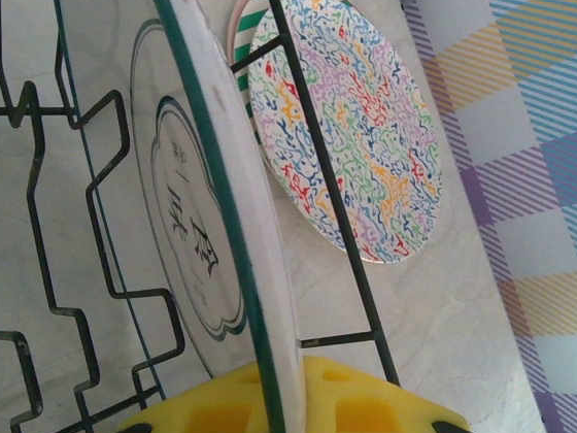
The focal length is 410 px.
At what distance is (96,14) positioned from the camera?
0.413ft

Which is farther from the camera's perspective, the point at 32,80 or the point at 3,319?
the point at 32,80

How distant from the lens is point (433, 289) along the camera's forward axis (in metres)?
0.424

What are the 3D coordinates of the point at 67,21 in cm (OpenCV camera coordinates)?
(-8.1, -7.2, 14.9)

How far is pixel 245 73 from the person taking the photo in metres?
0.303

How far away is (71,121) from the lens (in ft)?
0.699

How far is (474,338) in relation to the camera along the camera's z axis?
0.454m

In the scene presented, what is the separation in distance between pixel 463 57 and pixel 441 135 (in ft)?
0.475

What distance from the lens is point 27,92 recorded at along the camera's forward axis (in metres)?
0.194

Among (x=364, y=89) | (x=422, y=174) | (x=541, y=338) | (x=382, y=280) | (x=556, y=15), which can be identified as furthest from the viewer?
(x=541, y=338)

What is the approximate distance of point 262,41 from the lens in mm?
316

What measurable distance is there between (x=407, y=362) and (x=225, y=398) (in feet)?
1.107

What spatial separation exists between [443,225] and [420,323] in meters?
0.130

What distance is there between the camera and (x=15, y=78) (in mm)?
214

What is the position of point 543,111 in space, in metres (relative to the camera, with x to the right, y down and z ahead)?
(0.330, -0.135, 0.524)

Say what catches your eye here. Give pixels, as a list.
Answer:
- cream plate [183,220]

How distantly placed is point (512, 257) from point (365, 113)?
0.356m

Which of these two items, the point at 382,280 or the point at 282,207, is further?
the point at 382,280
